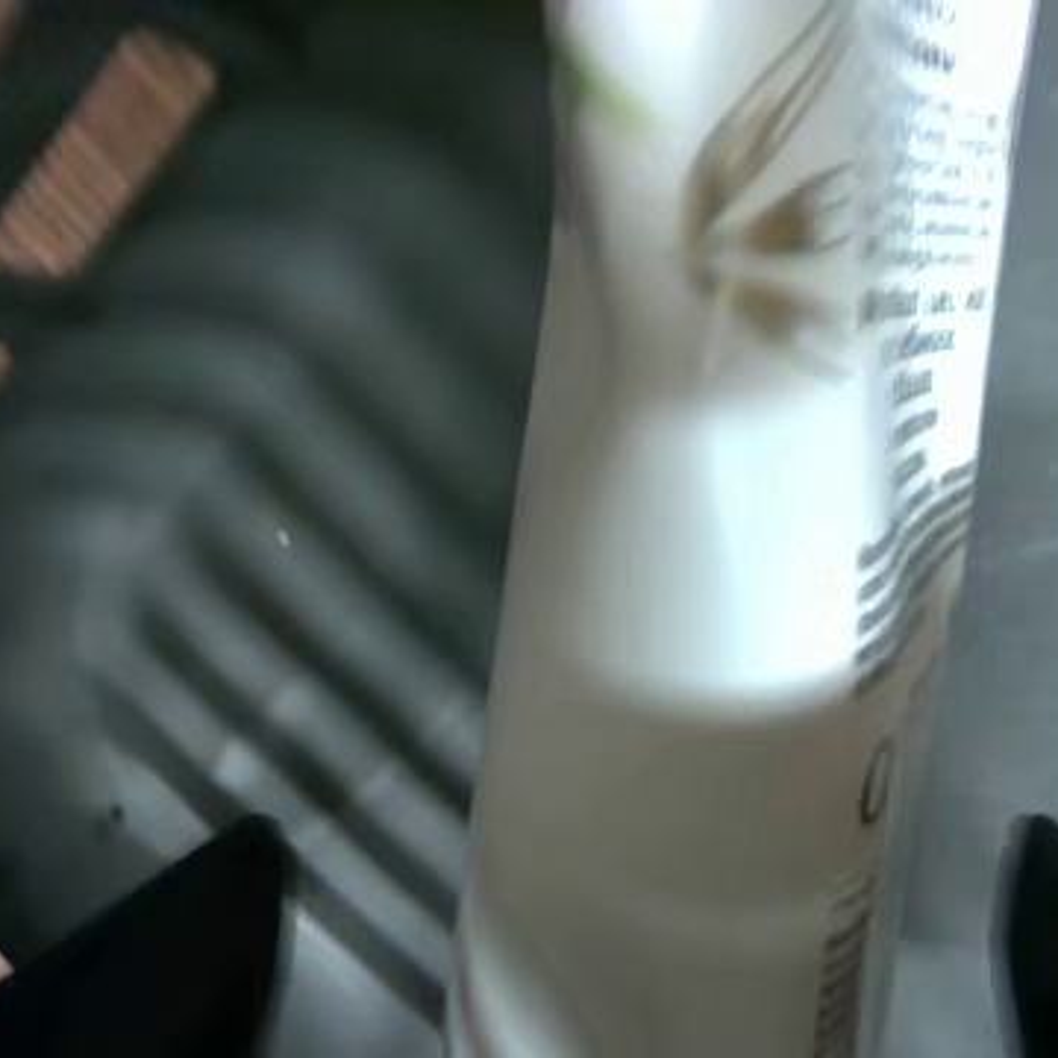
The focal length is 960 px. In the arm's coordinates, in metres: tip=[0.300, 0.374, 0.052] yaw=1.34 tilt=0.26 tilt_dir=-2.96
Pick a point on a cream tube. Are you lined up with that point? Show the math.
Cream tube: pixel (715, 915)
Spot straight below the gripper: (645, 742)
Gap right in the picture ≈ 0.009 m
Gap up in the picture ≈ 0.012 m (as if seen from straight overhead; perspective puts the point's pixel below the landing spot)
Picture right, in the arm's axes = (cos(yaw), sin(yaw)) = (cos(1.34), sin(1.34)) = (0.229, 0.973)
Picture up, in the arm's axes = (-sin(yaw), cos(yaw)) = (-0.973, 0.229)
Move = gap right × picture right + gap up × picture up = 0.009 × (0.229, 0.973) + 0.012 × (-0.973, 0.229) = (-0.010, 0.012) m
New position = tip + move = (0.300, 0.374) + (-0.010, 0.012) = (0.290, 0.386) m
Distance to move = √((-0.010)² + 0.012²) = 0.016 m
Lined up (within 0.02 m)? 0.016 < 0.02, so yes
